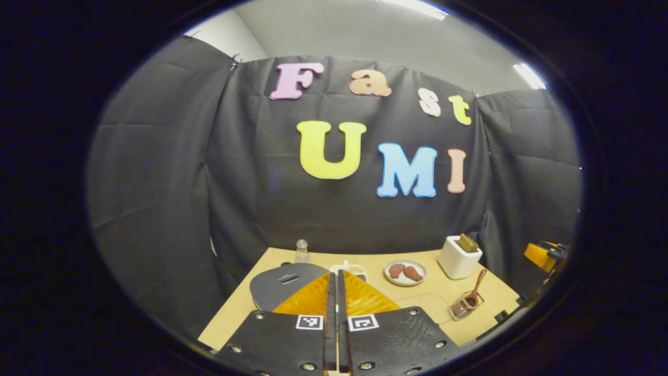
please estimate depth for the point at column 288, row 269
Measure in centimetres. The estimated depth of the point at column 288, row 269 from the camera is 41.9 cm.
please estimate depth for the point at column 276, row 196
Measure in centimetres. The estimated depth of the point at column 276, row 196 from the camera is 85.4 cm.
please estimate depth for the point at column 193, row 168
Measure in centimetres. The estimated depth of the point at column 193, row 168 from the camera is 62.9 cm.
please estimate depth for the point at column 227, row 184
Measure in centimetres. The estimated depth of the point at column 227, row 184 from the camera is 79.3 cm.
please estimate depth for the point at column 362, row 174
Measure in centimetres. The estimated depth of the point at column 362, row 174 from the camera is 85.4 cm.
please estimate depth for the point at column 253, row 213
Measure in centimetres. The estimated depth of the point at column 253, row 213 from the camera is 86.9 cm.
